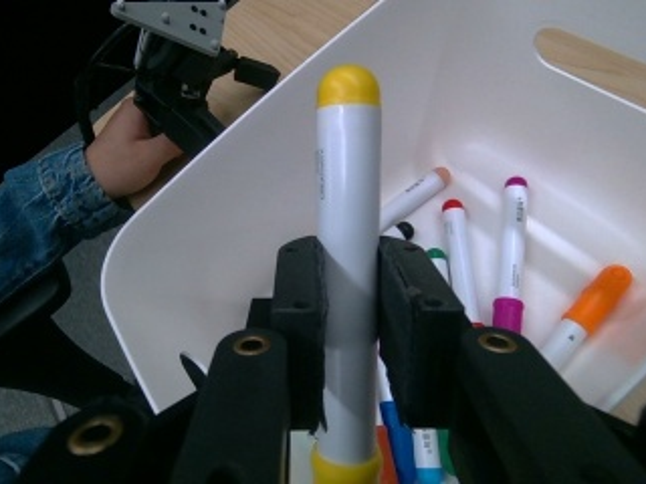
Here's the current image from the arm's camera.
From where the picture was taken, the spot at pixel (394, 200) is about 315 millimeters away.
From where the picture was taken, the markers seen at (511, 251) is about 281 millimeters away.
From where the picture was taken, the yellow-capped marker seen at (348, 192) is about 89 millimeters away.
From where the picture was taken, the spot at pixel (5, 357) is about 398 millimeters away.
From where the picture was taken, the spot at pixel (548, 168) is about 291 millimeters away.
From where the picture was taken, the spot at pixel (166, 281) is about 228 millimeters away.
